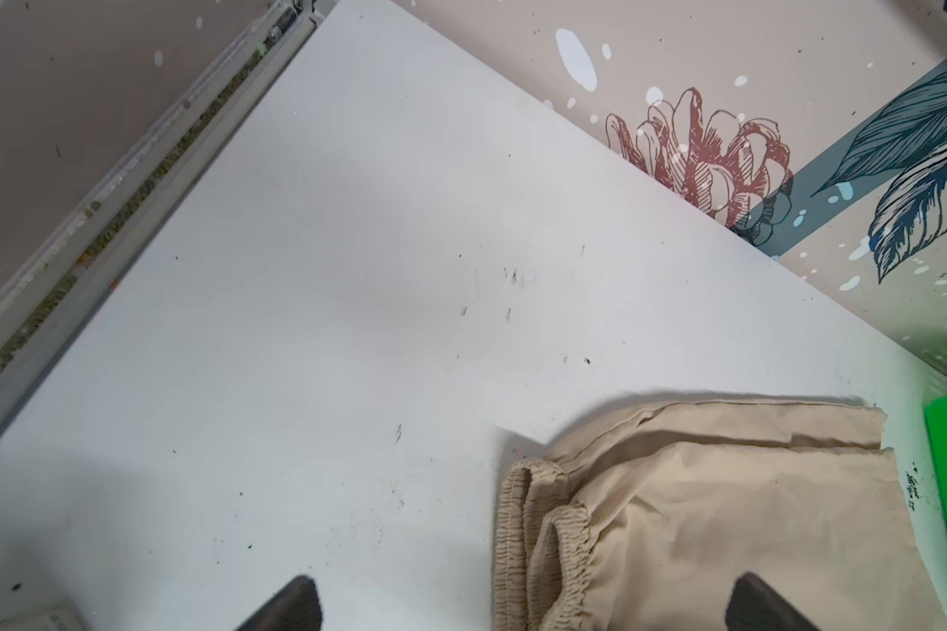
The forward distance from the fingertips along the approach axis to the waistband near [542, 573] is 131 mm.
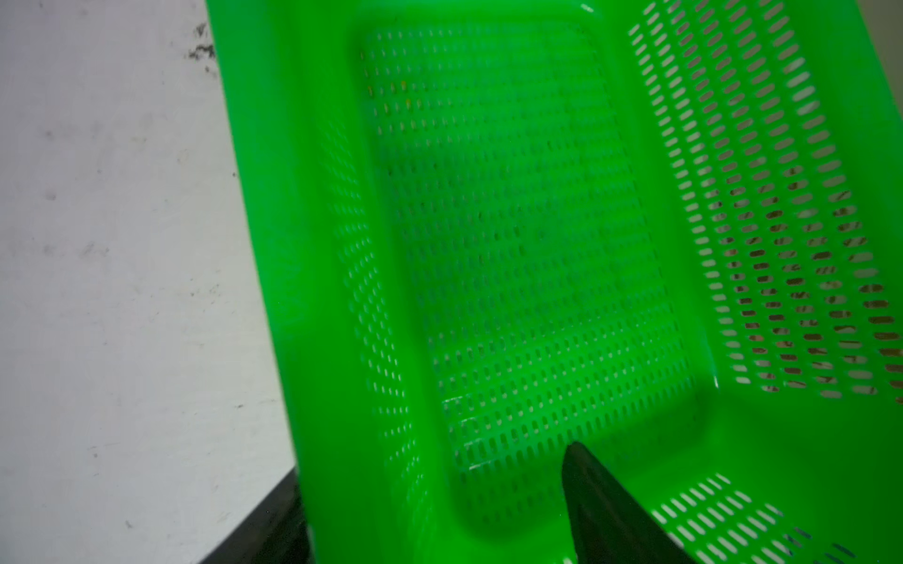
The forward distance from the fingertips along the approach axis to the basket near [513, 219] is 118 mm.
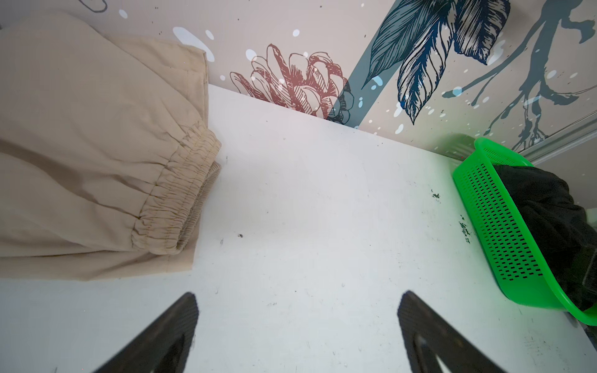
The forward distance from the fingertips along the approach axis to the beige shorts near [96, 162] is 136 mm.
